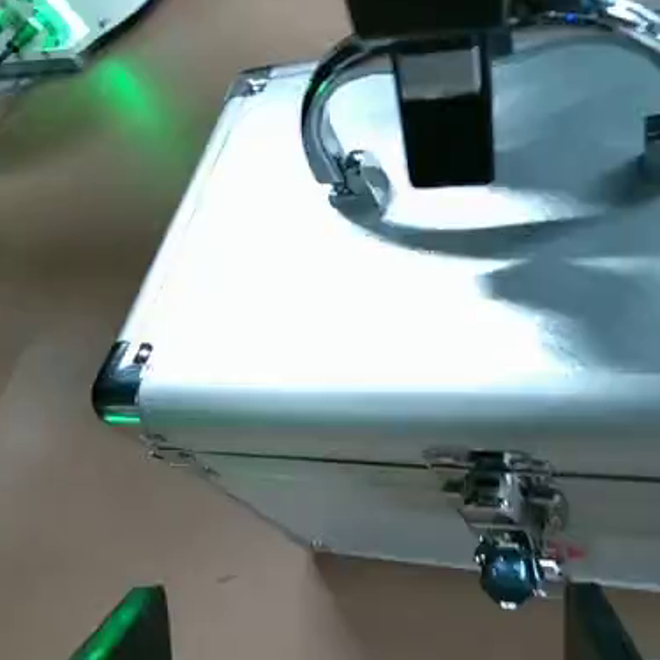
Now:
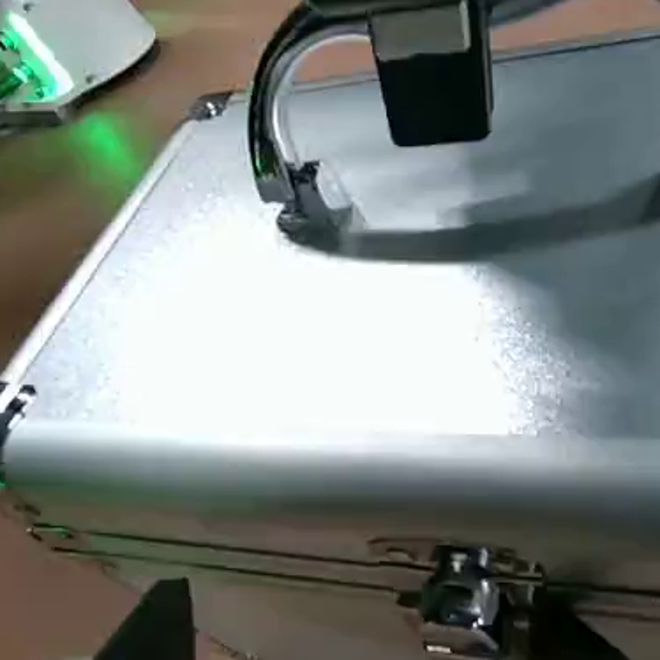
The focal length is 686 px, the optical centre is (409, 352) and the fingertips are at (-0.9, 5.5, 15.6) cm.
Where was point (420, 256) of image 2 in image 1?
[450, 233]
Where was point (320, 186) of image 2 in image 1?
[363, 171]
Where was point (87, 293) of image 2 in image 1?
[177, 258]
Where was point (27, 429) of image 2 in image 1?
[157, 379]
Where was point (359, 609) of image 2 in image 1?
[412, 495]
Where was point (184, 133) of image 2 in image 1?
[232, 109]
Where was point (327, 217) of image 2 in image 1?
[371, 196]
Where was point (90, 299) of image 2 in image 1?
[181, 263]
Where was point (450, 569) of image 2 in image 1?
[482, 468]
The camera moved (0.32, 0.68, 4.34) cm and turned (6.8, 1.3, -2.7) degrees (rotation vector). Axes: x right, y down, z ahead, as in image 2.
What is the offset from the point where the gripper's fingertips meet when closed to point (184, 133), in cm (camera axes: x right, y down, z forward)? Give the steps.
Same point in image 1: (232, 109)
Lens distortion: small
Without the rotation = (232, 109) rotated by (-6.8, -1.3, 2.7) degrees = (231, 188)
Shift in y = 188 - 133 = 55 px
Pixels from centre = 188 - 352 = -164 px
Depth = (focal length · move down - pixels from centre · move ahead) / shift = (686 · 0.68 - (-164) · 4.34) / 55 = (466.48 - (-711.76)) / 55 = 1178.24 / 55 = 21.4 cm
Right of the camera = (x - centre x) · depth / focal length = (184 - 409) · 21.4 / 686 = -7.0 cm
Down from the camera = (y - centre y) · depth / focal length = (133 - 352) · 21.4 / 686 = -6.8 cm
From the fingertips = (right, down, depth) - fingertips = (-7.0, -6.8, 21.4) - (-0.9, 5.5, 15.6) = (-6.1, -12.3, 5.8) cm
Would closing now pinch that exact spot? no
